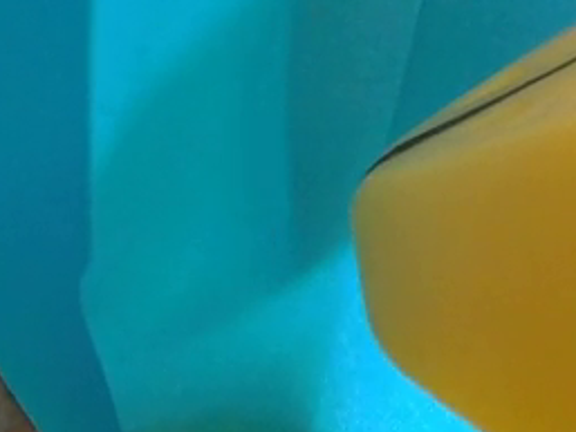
Query: Could you estimate how much farther point (x=364, y=381) is from the camera than point (x=395, y=184)? (Unit: cm)
Result: 3.6 cm
Query: Give me the depth of point (x=209, y=292). (Unit: cm)
Result: 8.7 cm
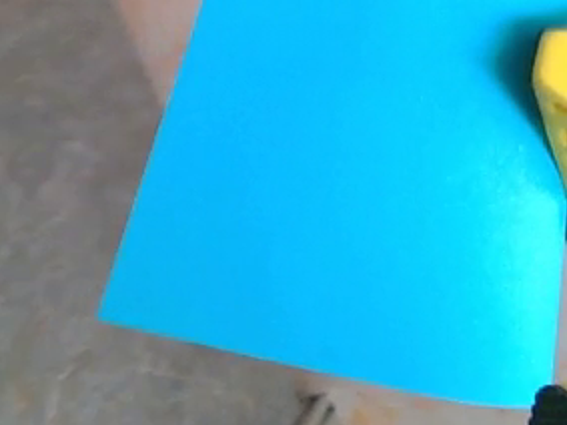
Query: Could you estimate how much farther point (x=99, y=263) is from the camera than point (x=275, y=67)? (Unit: cm)
Result: 40.0 cm
Query: Give me the depth of point (x=25, y=361). (Unit: cm)
Result: 48.6 cm
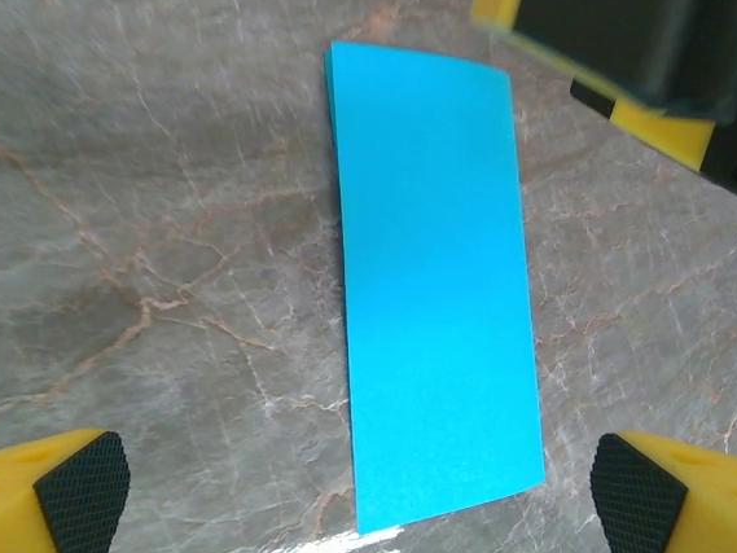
Query: Could you estimate how much farther point (x=472, y=167) is from the camera than point (x=158, y=246)? (Unit: cm)
Result: 6.3 cm
Query: Give me the depth of point (x=632, y=523). (Unit: cm)
Result: 8.4 cm
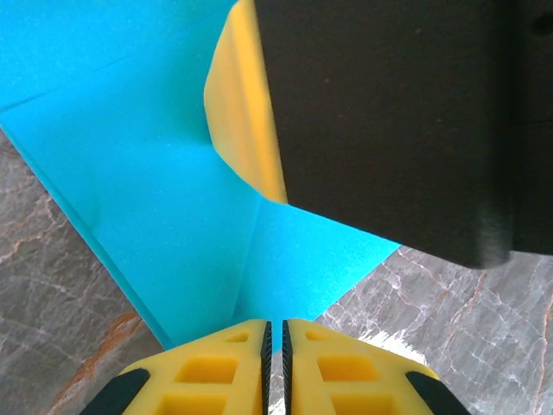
Query: Could you estimate how much farther point (x=60, y=59) is from the camera than point (x=392, y=22)? (Unit: cm)
Result: 3.4 cm
Query: Give me the depth of point (x=168, y=22). (Unit: cm)
Result: 8.5 cm
